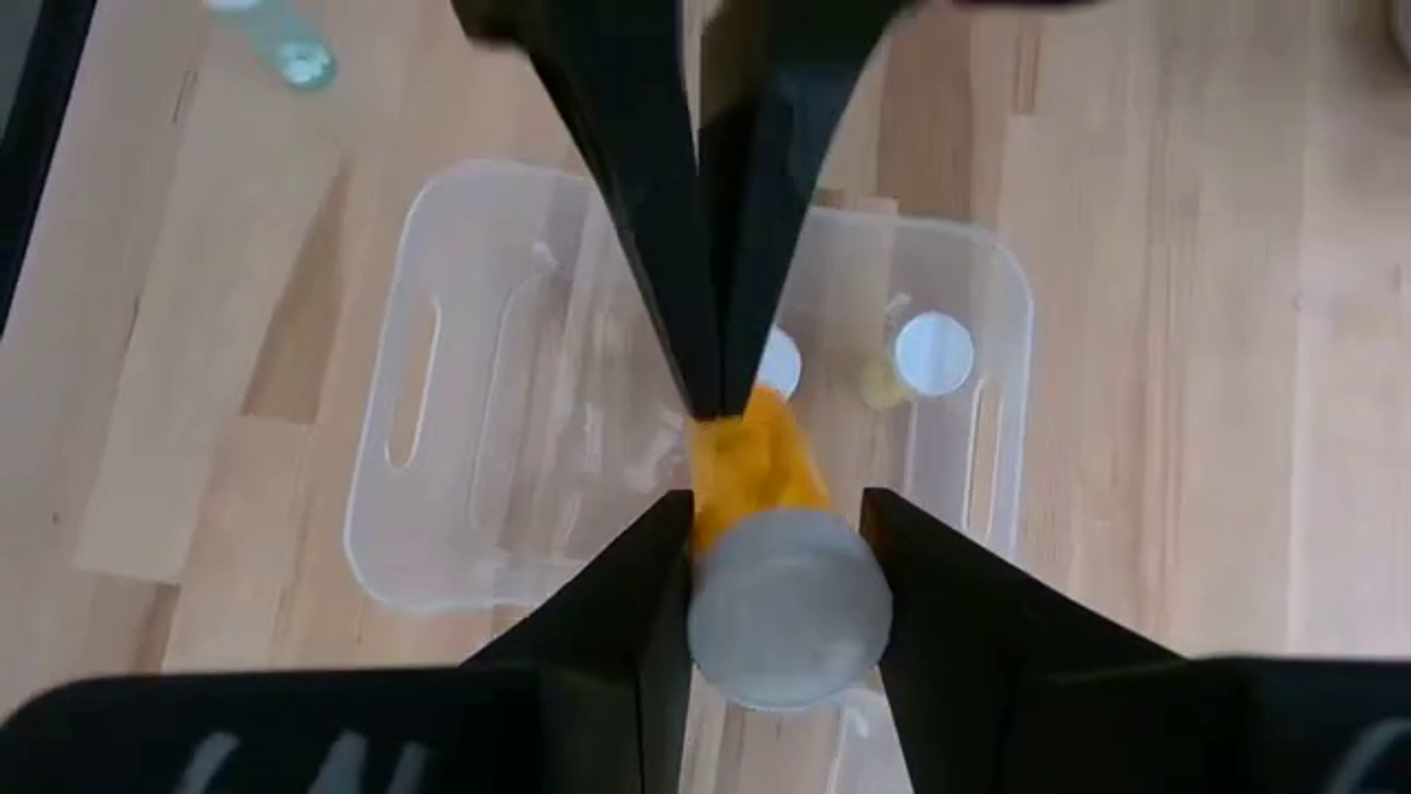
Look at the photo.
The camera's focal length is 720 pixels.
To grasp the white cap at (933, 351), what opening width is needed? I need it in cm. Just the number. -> 3
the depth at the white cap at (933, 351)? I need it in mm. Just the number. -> 232
